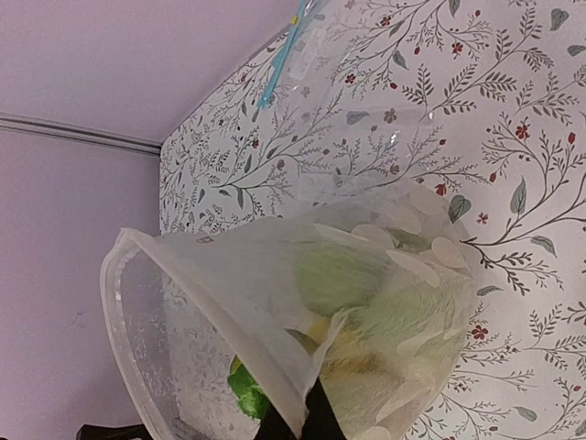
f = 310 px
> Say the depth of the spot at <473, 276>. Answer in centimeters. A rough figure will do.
about 24 cm
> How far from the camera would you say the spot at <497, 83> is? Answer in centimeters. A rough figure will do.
about 23 cm
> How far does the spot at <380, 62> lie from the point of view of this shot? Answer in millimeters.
about 328 mm
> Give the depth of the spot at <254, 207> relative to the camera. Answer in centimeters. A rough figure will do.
about 47 cm
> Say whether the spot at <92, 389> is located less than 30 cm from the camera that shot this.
no
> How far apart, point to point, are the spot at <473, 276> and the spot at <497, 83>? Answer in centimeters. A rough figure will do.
about 18 cm
